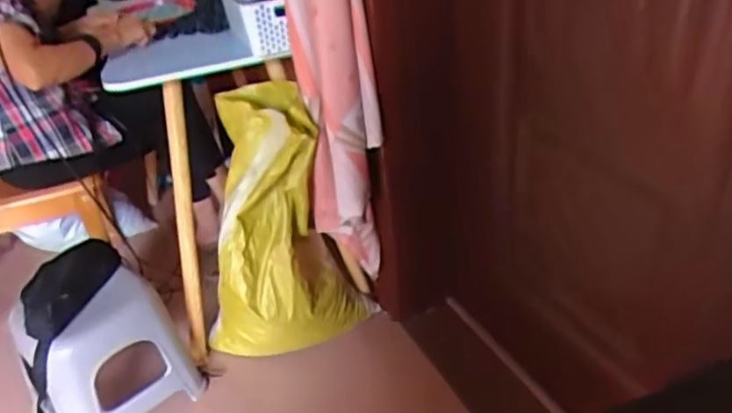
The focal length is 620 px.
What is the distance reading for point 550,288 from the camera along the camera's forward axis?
167.0cm

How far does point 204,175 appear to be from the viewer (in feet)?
5.917

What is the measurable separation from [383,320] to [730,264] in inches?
33.25

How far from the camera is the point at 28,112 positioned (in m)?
1.328

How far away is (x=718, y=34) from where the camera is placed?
735 millimetres

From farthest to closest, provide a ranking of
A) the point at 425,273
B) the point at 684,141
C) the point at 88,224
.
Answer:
the point at 425,273 > the point at 88,224 > the point at 684,141

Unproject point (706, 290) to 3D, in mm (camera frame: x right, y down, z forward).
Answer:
(788, 194, 1433)

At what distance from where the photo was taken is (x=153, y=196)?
2.015 m

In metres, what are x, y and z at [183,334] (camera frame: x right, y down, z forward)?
(-0.485, 0.339, 1.641)

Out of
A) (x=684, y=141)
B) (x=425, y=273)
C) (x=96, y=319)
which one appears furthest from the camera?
(x=425, y=273)

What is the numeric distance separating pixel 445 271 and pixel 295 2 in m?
0.801

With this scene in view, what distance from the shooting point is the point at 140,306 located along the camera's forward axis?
1383 millimetres

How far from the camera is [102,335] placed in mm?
1303

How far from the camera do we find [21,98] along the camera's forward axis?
51.95 inches

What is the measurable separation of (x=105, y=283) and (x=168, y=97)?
0.426 meters

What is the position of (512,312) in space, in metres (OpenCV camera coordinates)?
(0.408, 0.295, 1.727)

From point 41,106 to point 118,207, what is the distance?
709 millimetres

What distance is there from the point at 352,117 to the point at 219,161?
0.644m

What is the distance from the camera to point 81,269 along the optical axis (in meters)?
1.330

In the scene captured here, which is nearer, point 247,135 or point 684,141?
point 684,141

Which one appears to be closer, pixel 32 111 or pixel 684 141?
pixel 684 141

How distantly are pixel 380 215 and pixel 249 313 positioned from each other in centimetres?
38.2
